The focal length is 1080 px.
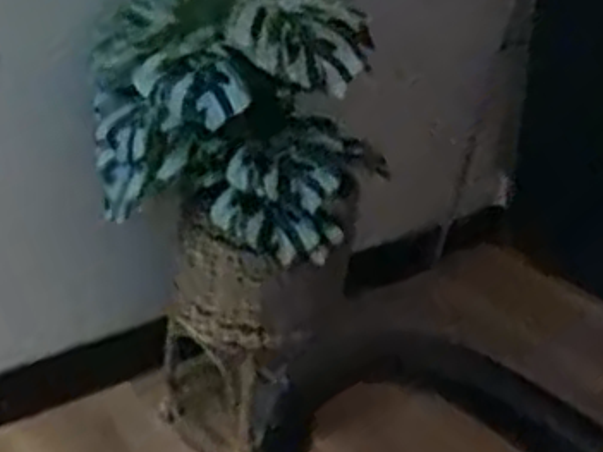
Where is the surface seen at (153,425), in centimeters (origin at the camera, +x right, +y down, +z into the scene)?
(-20.1, 27.1, 147.3)

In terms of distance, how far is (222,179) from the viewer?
1205 millimetres

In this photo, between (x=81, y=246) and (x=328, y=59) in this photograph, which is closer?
(x=328, y=59)

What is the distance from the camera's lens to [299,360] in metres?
1.369

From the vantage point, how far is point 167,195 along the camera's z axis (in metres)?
1.359

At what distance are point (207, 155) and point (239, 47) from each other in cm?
13.9

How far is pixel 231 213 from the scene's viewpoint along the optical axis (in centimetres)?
119.8

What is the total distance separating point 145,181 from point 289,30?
0.247m

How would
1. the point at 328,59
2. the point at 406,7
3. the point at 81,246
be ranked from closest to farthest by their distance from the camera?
the point at 328,59 → the point at 406,7 → the point at 81,246

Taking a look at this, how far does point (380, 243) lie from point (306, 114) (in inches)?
8.08

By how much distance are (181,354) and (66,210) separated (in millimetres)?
252

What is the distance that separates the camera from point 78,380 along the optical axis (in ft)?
4.961

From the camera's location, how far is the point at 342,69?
1111 millimetres

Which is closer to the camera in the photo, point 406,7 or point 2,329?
point 406,7

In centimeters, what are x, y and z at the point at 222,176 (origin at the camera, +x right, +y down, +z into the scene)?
(-8.9, -5.6, 120.4)

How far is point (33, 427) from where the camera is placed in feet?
4.753

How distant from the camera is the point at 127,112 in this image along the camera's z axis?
120.1cm

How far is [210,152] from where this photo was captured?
1.208 m

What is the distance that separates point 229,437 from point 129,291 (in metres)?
0.231

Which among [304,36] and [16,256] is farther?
[16,256]

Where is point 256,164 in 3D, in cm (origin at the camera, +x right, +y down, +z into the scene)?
(-5.0, -6.9, 119.5)

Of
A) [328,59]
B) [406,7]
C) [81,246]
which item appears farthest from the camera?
[81,246]

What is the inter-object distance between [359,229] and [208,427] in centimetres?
33.9
